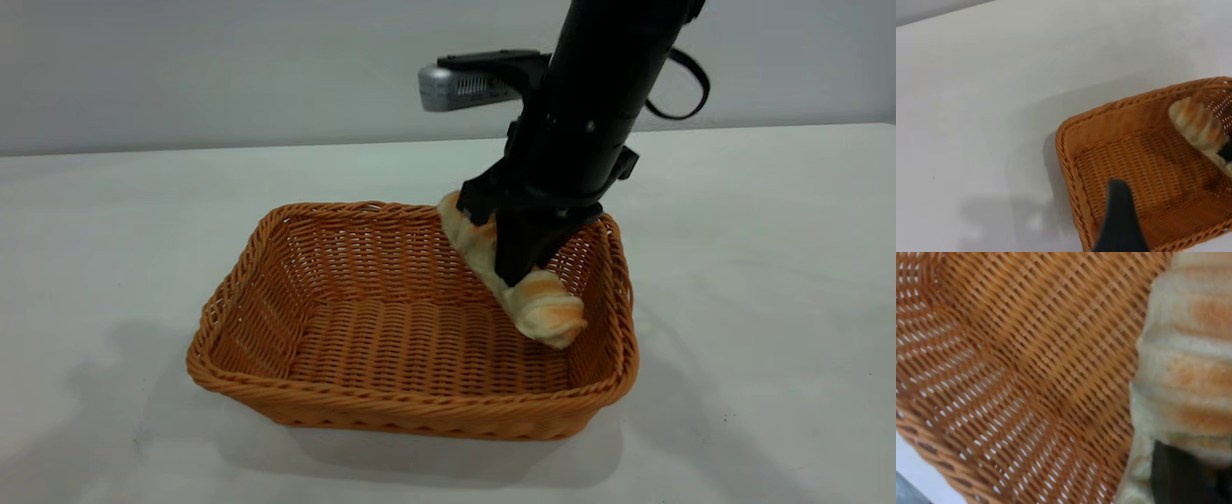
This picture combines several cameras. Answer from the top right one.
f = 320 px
Query: Depth to the loaf near (1198, 126), please.
Result: The depth is 48.2 centimeters.
Query: How much is the distance from the loaf near (1198, 126) to the surface at (1128, 129)?
Result: approx 10.1 centimeters
Query: Are the camera and the surface at (1128, 129) separated by more than 20 centimeters?
Result: Yes
Query: How far do you reckon the surface at (1040, 91) is from the surface at (1183, 56)?
Result: ~26.8 centimeters
Query: Taking 90 centimeters as the threshold, is the surface at (1040, 91) beyond it from the camera?
Result: No
Query: What's the distance to the surface at (1219, 70) from the camera position?
Result: Close to 58.4 centimeters.
Query: How far into the scene is the surface at (1183, 56), counting from the camera?
Result: Roughly 58.1 centimeters.
Query: From where this photo was taken, how far away is the surface at (1077, 167)?
Result: It's roughly 48.6 centimeters from the lens.
